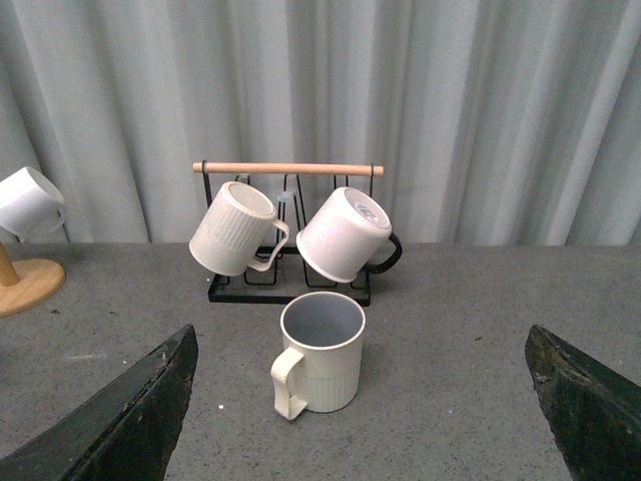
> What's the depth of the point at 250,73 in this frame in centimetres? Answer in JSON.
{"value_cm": 58.1}
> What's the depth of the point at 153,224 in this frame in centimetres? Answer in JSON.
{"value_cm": 70.8}
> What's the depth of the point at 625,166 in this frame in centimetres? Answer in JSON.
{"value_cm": 64.5}
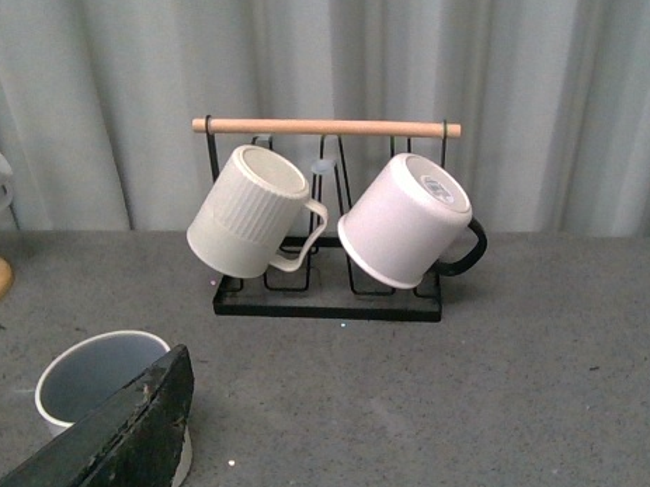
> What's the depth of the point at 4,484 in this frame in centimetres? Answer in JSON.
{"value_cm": 6.9}
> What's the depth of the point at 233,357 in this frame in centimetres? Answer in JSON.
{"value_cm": 51.4}
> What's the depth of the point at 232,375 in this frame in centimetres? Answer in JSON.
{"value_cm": 49.5}
